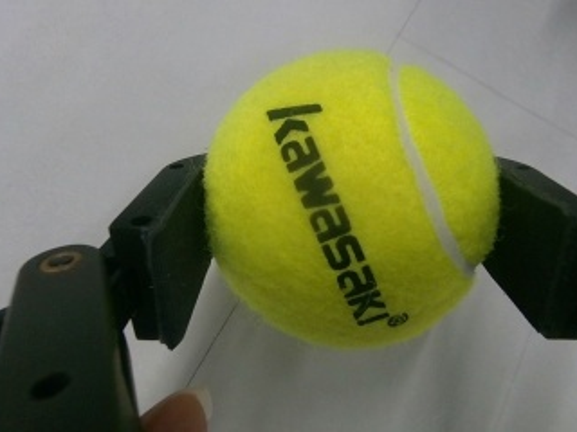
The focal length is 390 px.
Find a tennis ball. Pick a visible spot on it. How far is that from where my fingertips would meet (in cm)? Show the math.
Where the fingertips would meet: pixel (336, 199), depth ≈ 10.8 cm
Tennis ball: pixel (352, 197), depth ≈ 7.4 cm
Forward = object depth − fingertip depth = 7.4 − 10.8 = -3.4 cm
Right of the fingertips ≈ 0.2 cm
Down from the fingertips ≈ 0.1 cm
Straight-line distance = √(forward² + right² + down²) = √((-3.4)² + 0.2² + 0.1²) = 3.4 cm
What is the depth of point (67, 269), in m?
0.070
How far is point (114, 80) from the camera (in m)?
0.135
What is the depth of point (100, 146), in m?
0.129
